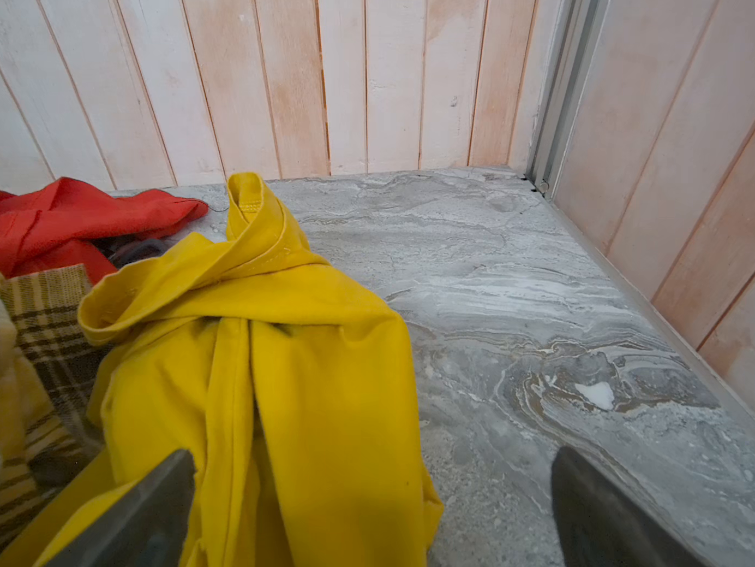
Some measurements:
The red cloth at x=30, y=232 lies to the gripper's left.
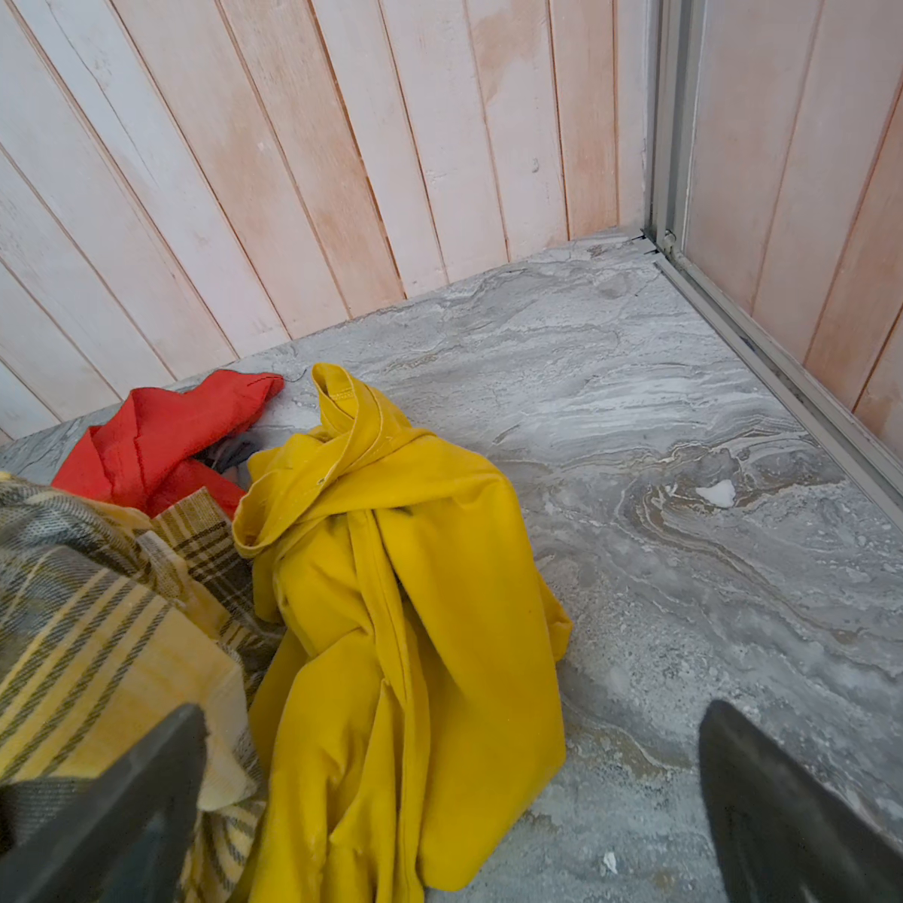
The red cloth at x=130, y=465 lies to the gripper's left.
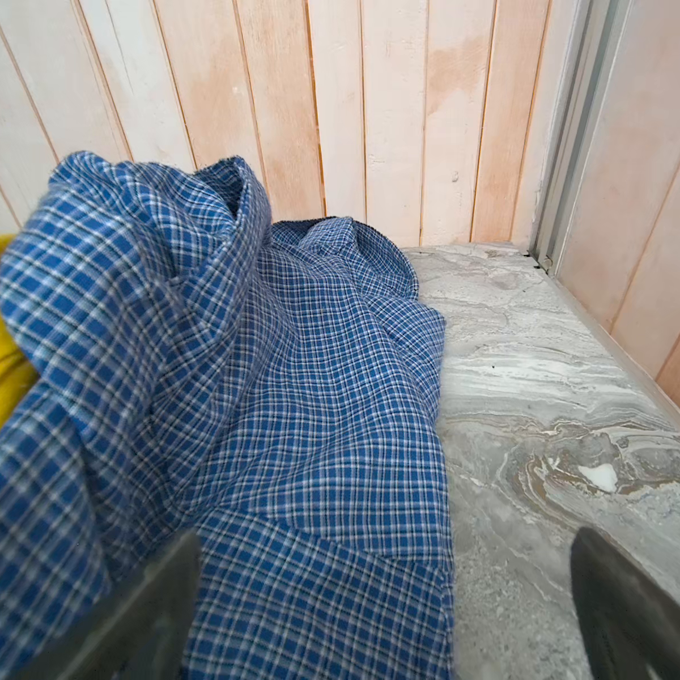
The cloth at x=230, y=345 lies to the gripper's left.
